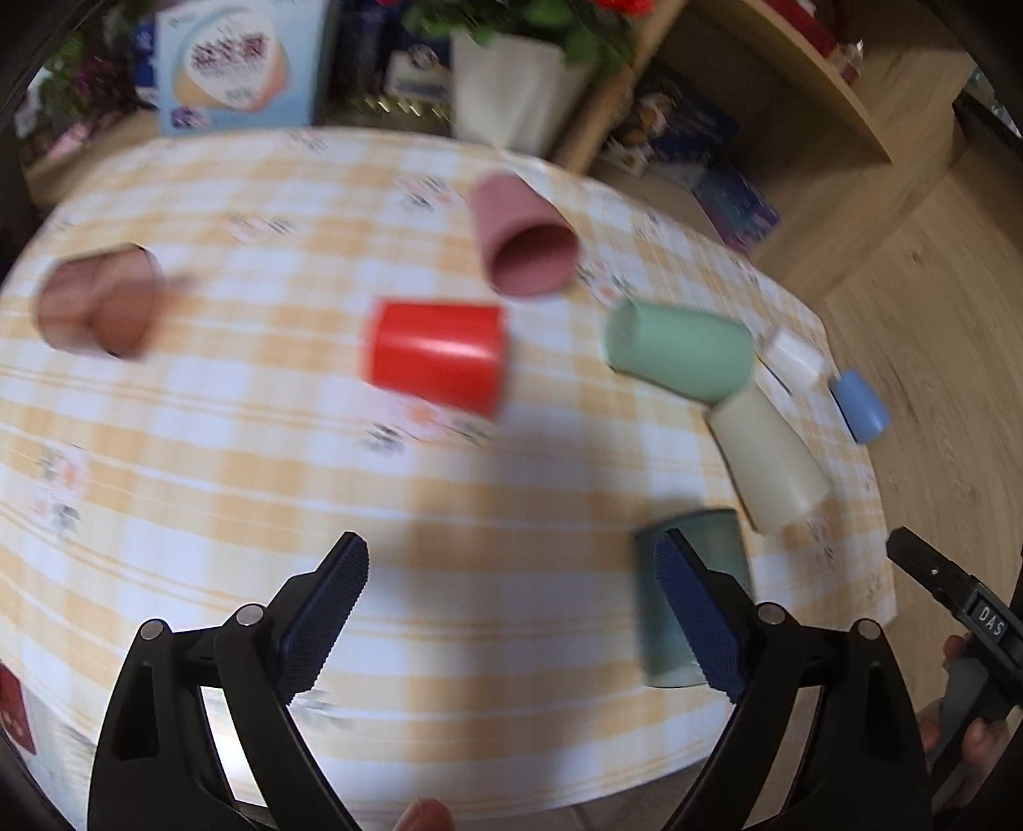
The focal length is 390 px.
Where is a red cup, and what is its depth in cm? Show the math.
Location: (442, 353)
Edges: (429, 401), (439, 303)
Size in the image = sqrt((439 - 429)^2 + (401 - 303)^2) = 99 px
Physical size: about 5.0 cm
Depth = focal length * physical size / size in the image = 390 * 5.0 / 99 = 19.7 cm
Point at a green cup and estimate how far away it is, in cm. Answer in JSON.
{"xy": [694, 353], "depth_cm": 25.3}
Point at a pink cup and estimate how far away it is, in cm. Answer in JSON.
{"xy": [527, 243], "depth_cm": 29.8}
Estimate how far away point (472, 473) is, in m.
0.215
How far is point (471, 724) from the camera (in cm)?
15.3
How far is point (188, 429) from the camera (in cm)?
16.6
